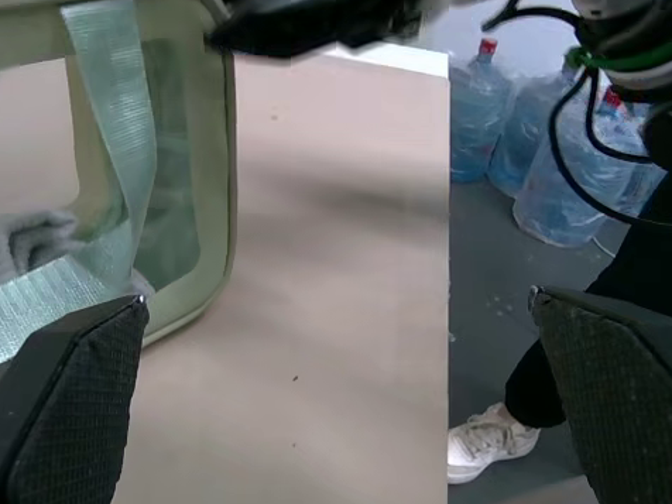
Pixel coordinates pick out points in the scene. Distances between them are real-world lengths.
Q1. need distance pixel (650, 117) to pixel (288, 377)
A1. 0.263 m

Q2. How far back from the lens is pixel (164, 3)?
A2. 0.187 m

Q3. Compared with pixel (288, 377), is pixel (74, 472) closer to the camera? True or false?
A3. True

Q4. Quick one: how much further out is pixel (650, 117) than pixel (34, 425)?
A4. 0.286 m

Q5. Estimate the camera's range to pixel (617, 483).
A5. 0.077 m

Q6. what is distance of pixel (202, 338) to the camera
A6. 0.259 m

